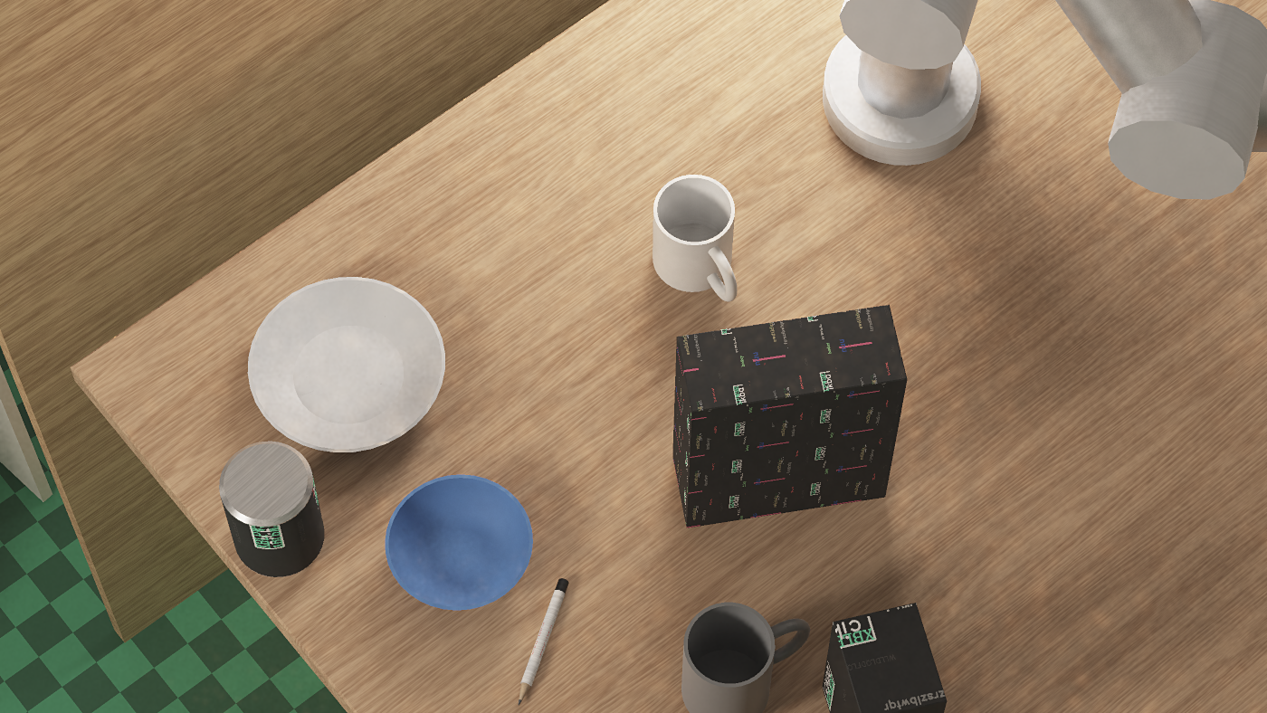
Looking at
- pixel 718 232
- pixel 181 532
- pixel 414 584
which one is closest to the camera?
pixel 414 584

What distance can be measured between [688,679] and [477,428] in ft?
1.013

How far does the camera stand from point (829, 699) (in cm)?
238.0

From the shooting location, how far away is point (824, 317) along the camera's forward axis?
231.1 centimetres

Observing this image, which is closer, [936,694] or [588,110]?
[936,694]

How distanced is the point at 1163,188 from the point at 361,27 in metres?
0.784

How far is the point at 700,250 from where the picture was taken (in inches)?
98.55

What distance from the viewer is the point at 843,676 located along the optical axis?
2284mm

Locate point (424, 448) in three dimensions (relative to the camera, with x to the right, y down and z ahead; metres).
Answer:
(-0.173, 0.076, 2.500)

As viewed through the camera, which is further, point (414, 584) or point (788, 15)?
point (788, 15)

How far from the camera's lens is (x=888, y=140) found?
2596 millimetres

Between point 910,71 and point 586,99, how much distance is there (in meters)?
0.300

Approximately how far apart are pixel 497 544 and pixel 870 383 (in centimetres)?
36.3

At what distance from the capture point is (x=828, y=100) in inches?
103.13

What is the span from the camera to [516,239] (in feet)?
8.500

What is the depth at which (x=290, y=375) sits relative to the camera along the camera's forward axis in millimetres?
2525

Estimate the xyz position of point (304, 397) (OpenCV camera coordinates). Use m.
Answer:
(-0.275, 0.034, 2.516)
